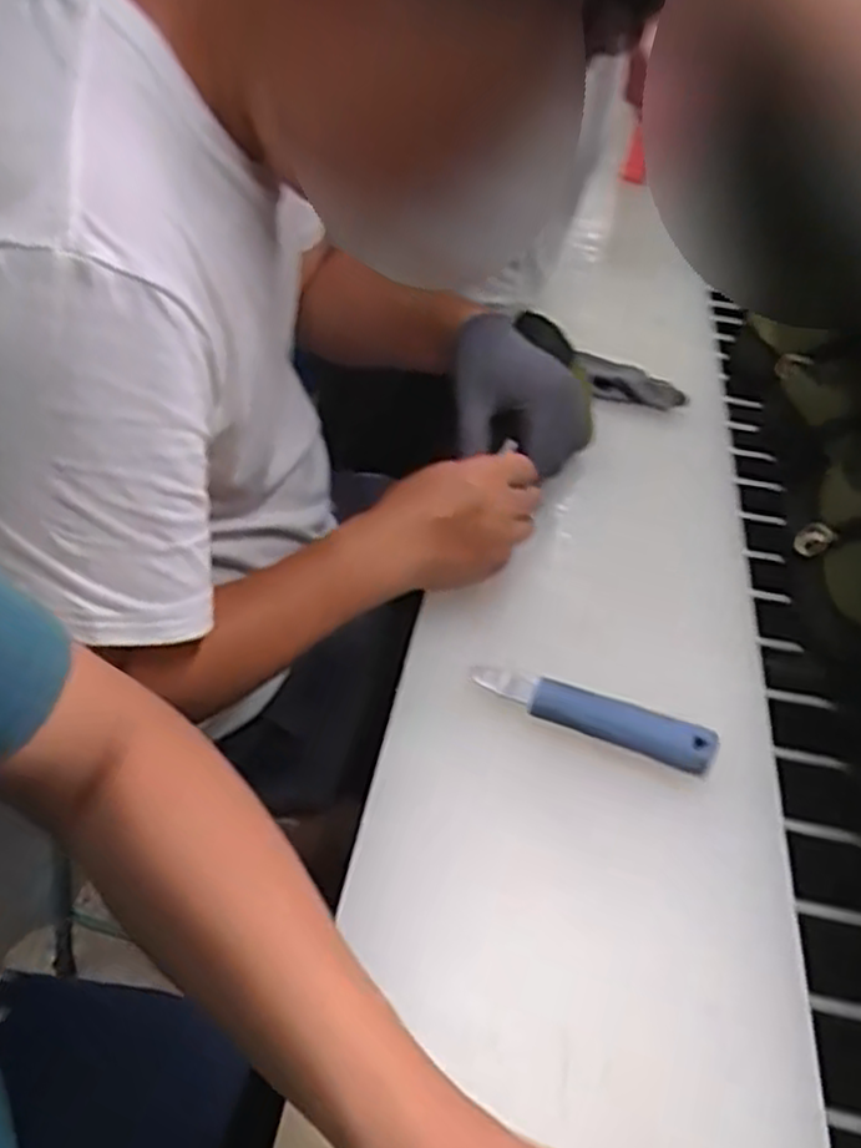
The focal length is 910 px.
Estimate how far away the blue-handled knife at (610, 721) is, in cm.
57.9
